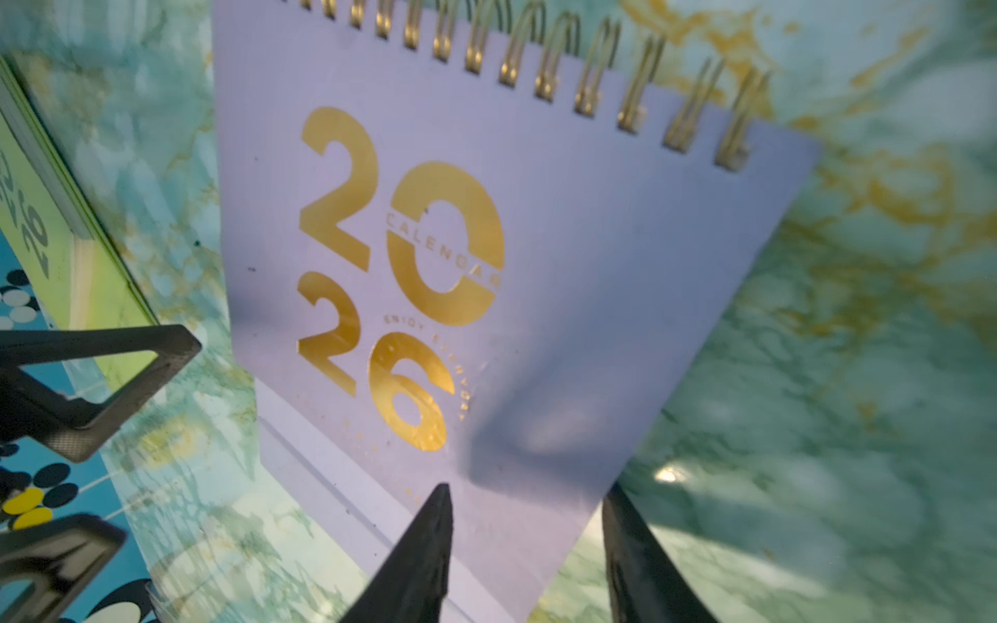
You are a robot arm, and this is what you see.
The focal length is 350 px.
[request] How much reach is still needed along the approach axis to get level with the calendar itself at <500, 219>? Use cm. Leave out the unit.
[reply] 1.3
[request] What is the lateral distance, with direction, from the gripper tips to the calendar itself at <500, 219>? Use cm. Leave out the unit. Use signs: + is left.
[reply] 0.4
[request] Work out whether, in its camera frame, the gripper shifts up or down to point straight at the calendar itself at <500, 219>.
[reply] up
